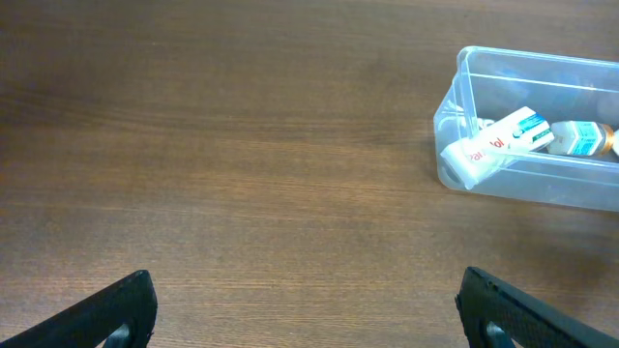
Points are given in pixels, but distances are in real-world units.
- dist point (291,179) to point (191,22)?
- 11.6 inches
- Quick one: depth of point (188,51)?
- 17.1 inches
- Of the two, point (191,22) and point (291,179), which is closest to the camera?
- point (291,179)
